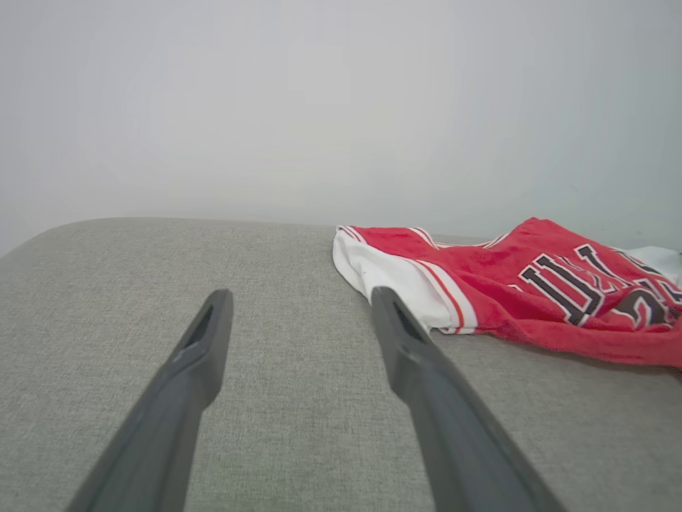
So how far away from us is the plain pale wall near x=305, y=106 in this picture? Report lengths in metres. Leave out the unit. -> 0.501
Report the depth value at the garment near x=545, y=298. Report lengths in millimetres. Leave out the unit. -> 276
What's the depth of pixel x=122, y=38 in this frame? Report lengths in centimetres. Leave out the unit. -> 42.9
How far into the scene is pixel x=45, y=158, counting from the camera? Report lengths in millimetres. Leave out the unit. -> 499
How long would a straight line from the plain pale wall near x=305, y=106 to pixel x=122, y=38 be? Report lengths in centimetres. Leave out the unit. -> 26.2
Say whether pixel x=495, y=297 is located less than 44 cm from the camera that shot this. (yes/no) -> yes
